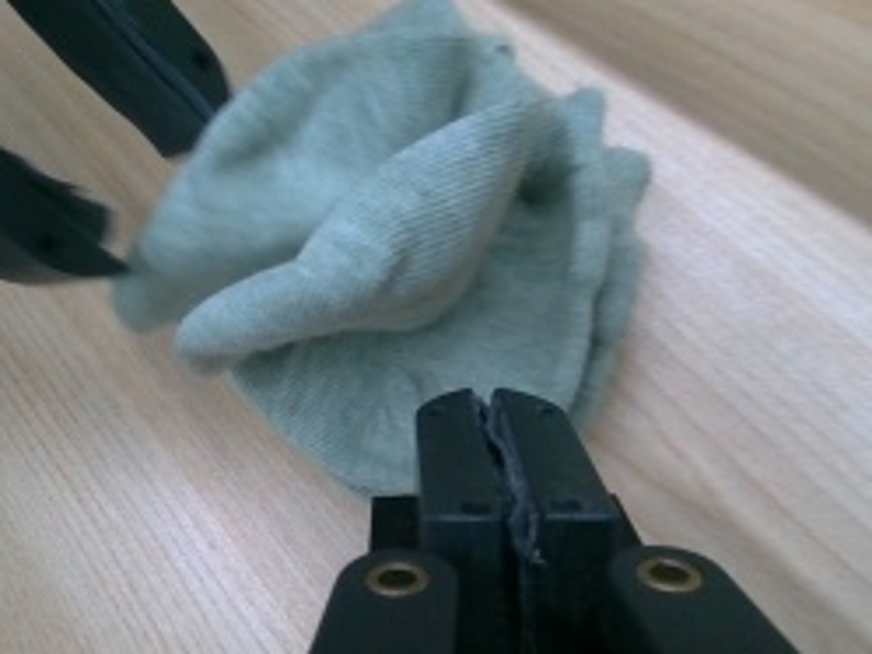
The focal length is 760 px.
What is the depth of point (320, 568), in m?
0.138
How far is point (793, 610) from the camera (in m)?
0.117
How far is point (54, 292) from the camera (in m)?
0.175
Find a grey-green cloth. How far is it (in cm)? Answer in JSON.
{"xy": [386, 257], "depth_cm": 9.8}
